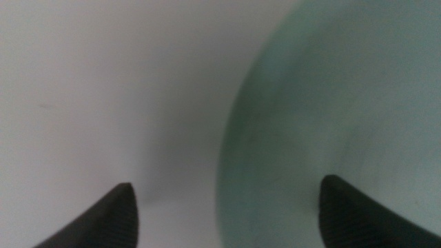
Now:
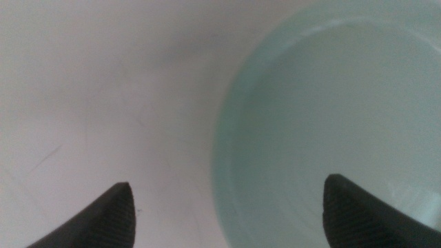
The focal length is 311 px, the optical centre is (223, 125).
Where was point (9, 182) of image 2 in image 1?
out of view
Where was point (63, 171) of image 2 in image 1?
out of view
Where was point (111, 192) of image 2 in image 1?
on the gripper
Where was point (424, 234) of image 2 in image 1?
on the gripper
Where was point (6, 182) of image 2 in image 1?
out of view
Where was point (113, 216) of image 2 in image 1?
on the gripper
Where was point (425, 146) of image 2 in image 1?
out of view
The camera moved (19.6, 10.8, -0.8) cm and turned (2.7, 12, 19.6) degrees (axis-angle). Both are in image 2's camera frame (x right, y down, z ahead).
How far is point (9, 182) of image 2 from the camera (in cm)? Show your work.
Match in image 1: out of view, so can't triangulate
Depth by eye ≈ 15.2 cm
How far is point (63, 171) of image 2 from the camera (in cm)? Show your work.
Match in image 1: out of view, so can't triangulate
Depth by eye ≈ 15.6 cm
